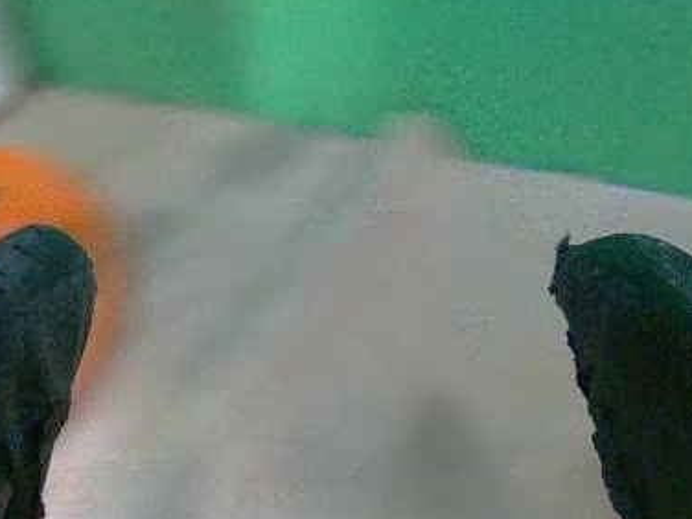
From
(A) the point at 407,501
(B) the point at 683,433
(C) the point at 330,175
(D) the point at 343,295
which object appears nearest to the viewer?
(B) the point at 683,433

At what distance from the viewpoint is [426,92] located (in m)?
0.360

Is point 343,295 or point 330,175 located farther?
point 330,175

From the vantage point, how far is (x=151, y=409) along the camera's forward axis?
0.922ft

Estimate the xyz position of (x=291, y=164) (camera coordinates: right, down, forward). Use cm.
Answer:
(-3.0, -5.2, 40.1)

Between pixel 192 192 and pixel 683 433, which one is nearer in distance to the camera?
pixel 683 433

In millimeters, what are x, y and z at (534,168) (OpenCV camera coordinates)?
(89, -44, 361)

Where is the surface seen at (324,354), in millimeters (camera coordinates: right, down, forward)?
(-9, 37, 299)

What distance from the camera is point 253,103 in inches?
16.19

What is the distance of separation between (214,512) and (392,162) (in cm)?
20.7

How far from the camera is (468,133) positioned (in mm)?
362

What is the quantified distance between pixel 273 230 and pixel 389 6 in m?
0.120

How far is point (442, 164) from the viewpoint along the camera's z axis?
1.271 feet

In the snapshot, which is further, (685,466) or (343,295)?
(343,295)

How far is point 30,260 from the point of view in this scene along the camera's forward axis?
3.31 inches

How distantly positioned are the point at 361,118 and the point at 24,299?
1.045 feet

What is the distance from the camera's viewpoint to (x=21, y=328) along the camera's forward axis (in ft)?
0.249

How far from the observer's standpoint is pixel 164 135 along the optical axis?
44.2 centimetres

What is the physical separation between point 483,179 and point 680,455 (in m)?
0.311

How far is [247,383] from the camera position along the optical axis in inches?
11.36

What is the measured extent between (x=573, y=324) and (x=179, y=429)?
202 mm

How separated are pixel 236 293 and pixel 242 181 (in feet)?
0.303

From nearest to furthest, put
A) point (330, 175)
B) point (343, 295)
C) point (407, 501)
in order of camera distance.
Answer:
point (407, 501) < point (343, 295) < point (330, 175)
